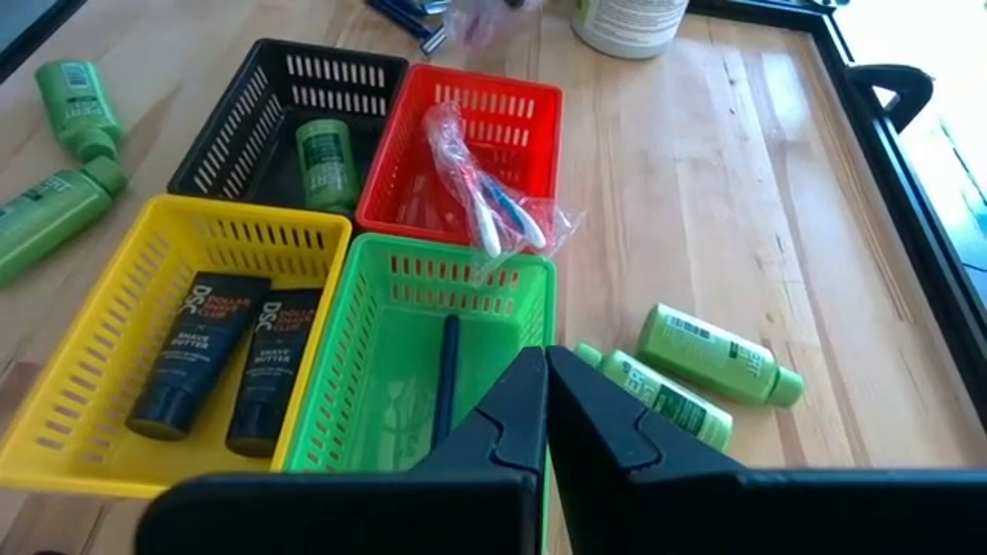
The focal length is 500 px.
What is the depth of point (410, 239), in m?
0.282
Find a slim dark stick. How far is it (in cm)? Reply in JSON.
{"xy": [451, 329], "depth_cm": 30.7}
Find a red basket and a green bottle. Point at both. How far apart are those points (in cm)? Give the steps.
Red basket: pixel (512, 108), depth ≈ 37.8 cm
Green bottle: pixel (687, 347), depth ≈ 30.2 cm
Gap across the image ≈ 20.0 cm
Depth gap = 37.8 - 30.2 = 7.6 cm
Distance = √(gap across the image² + depth gap²) = √(20.0² + 7.6²) = 21.4 cm
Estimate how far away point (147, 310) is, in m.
0.272
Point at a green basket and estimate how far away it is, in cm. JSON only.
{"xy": [361, 430], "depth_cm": 27.6}
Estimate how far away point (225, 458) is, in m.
0.256
